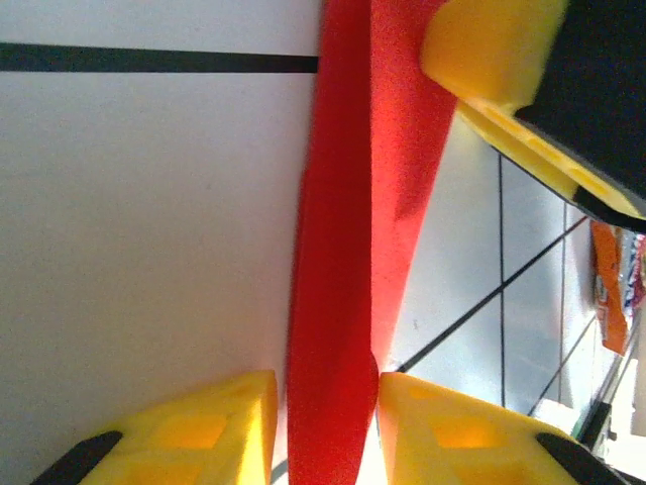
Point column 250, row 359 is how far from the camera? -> I'd say 9.5 cm.
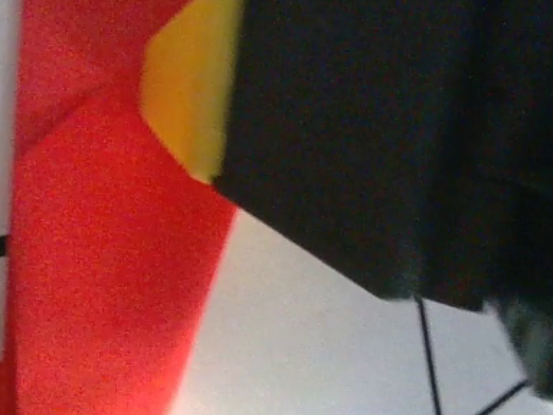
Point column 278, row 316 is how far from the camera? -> I'd say 14.8 cm.
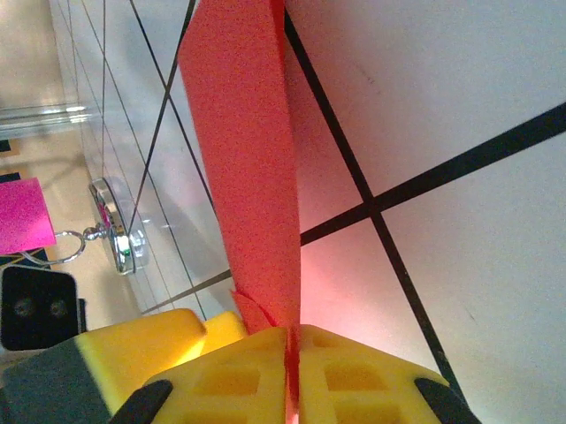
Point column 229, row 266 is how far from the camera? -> I'd say 18.4 cm.
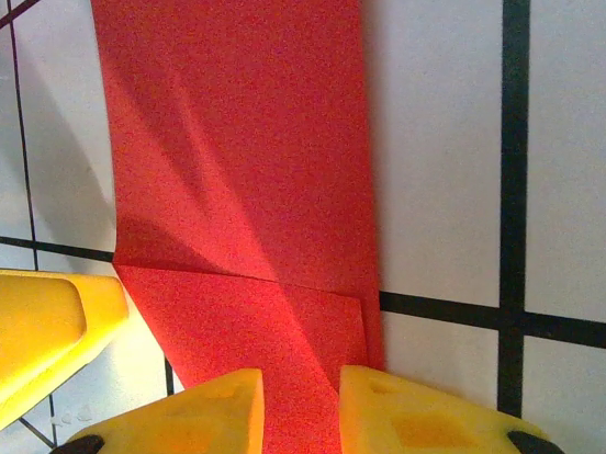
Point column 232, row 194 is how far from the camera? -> I'd say 11.0 cm.
